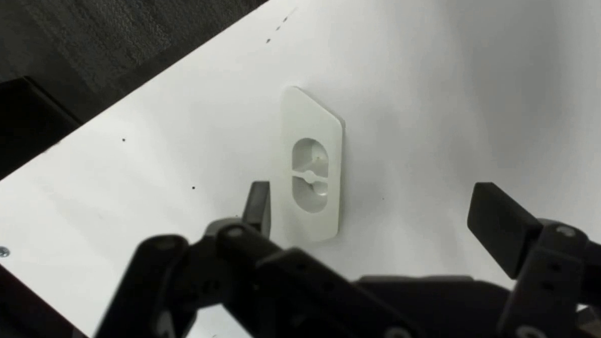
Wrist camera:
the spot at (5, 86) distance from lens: 829 mm
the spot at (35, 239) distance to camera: 220 mm
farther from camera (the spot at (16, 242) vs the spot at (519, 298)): the spot at (16, 242)
